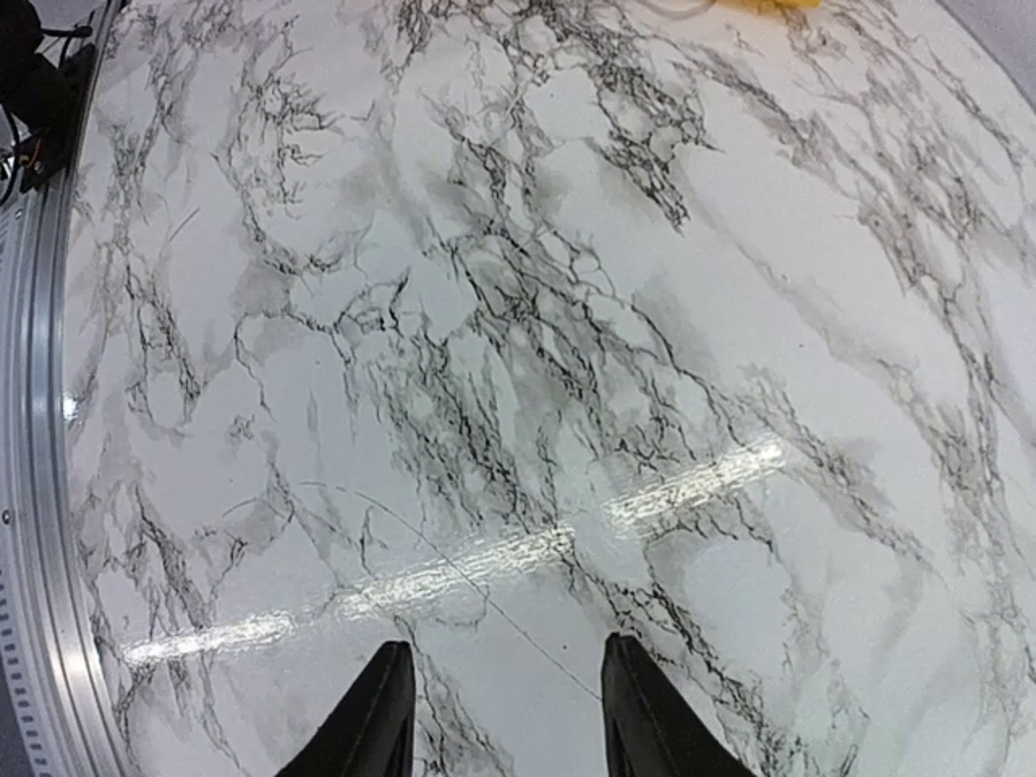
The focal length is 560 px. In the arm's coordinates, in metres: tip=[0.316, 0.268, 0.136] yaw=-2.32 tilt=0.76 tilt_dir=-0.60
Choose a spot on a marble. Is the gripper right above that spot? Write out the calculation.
Marble: at (509, 332)
Spot straight below the gripper: (553, 600)
Offset right in the picture ≈ -0.017 m
Offset up in the picture ≈ 0.117 m
Picture right, in the arm's axes = (cos(yaw), sin(yaw)) = (cos(-2.32), sin(-2.32)) = (-0.681, -0.732)
Picture up, in the arm's axes = (-sin(yaw), cos(yaw)) = (0.732, -0.681)
Move = offset right × picture right + offset up × picture up = -0.017 × (-0.681, -0.732) + 0.117 × (0.732, -0.681) = (0.097, -0.067) m
Target = tip + move = (0.316, 0.268) + (0.097, -0.067) = (0.413, 0.201) m
Length of the move = √(0.097² + (-0.067)²) = 0.118 m
Lined up (within 0.02 m)? 0.118 ≥ 0.02, so no
